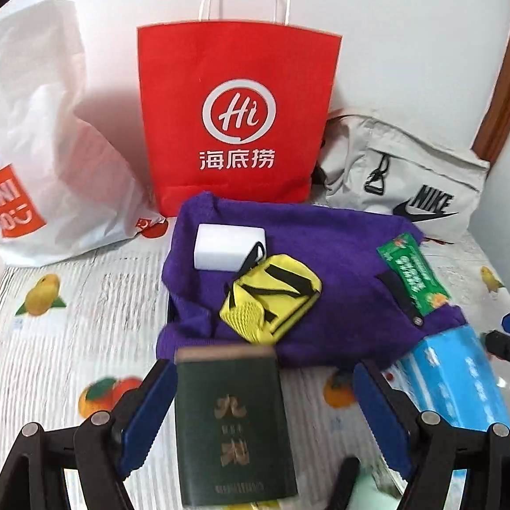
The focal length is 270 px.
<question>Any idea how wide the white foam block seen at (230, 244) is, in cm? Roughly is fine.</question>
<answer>Approximately 6cm.</answer>
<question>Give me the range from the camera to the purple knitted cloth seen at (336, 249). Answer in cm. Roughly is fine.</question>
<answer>Approximately 36cm.</answer>
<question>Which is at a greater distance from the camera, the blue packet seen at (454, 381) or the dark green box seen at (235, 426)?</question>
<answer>The blue packet.</answer>
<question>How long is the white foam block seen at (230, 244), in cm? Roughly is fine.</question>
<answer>Approximately 8cm.</answer>
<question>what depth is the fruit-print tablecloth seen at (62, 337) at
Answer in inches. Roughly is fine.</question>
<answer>Approximately 9in.</answer>
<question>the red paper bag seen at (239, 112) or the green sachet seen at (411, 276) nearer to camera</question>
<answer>The red paper bag.</answer>
